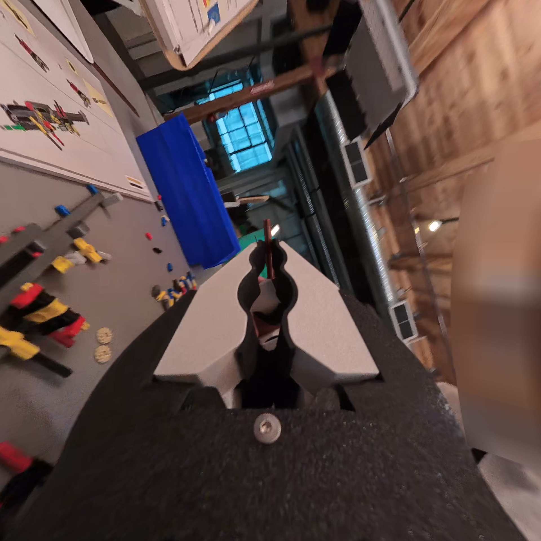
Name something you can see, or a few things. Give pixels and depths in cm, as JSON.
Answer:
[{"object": "blue bin", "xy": [187, 199], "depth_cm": 44.8}, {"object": "thin brown axle", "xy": [267, 231], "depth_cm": 14.0}, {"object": "striped sub-assembly", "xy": [44, 316], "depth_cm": 12.5}]

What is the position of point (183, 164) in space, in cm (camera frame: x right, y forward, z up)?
(-16.9, 43.9, 20.5)

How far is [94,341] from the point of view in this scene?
6.76 inches

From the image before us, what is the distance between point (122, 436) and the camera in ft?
0.169

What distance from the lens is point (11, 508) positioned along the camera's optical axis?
9.5cm

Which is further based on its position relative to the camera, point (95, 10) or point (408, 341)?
point (408, 341)

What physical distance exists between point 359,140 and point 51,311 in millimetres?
4102

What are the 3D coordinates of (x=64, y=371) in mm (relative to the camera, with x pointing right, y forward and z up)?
(-119, 131, -58)

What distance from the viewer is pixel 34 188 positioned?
0.171 meters

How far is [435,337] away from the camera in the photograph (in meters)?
3.913

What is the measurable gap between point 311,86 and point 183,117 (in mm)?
5499

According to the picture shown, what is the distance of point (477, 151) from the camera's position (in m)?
2.135

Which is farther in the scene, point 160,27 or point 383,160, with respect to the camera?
point 383,160

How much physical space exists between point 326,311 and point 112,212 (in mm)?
282

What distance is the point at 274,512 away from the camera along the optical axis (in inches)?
1.54

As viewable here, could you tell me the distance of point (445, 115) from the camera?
2660mm

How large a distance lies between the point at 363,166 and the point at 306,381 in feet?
13.106

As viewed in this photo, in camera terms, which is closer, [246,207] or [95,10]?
[95,10]
